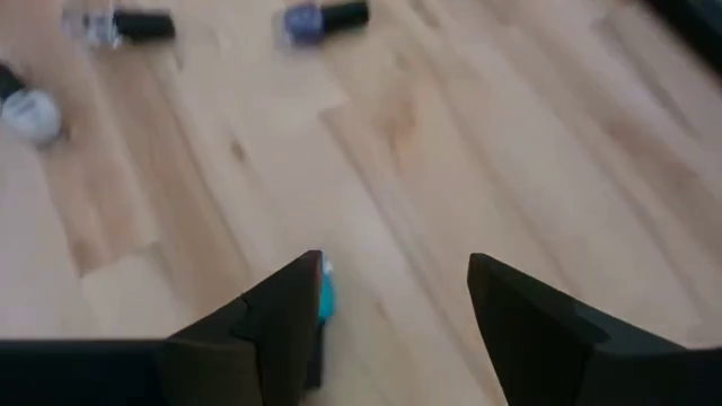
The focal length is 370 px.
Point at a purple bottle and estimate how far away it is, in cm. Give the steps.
Position in the image: (311, 20)
Endpoints: (283, 24), (367, 22)
Size in pixels = sqrt((367 - 283)**2 + (24 - 22)**2) = 84 px
Real size ~ 5.5 cm
Distance from the camera = focal length * real size / size in pixels = 370 * 5.5 / 84 = 24.2 cm
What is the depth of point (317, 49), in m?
0.243
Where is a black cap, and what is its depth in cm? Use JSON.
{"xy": [143, 27], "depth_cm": 22.9}
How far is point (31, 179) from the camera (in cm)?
20.8
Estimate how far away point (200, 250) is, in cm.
19.9
